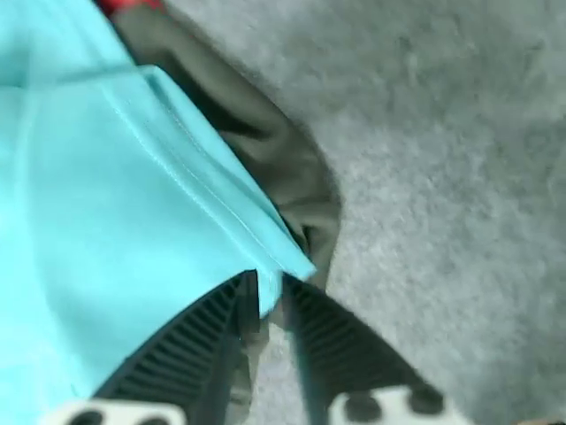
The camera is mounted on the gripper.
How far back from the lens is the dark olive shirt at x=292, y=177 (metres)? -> about 0.181 metres
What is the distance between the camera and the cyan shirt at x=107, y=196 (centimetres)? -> about 14.7 centimetres
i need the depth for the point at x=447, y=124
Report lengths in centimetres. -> about 18.4 centimetres
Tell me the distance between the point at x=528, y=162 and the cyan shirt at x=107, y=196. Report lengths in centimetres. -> about 18.2 centimetres
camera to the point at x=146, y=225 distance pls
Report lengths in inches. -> about 5.9 inches
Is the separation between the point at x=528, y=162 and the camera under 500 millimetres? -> yep
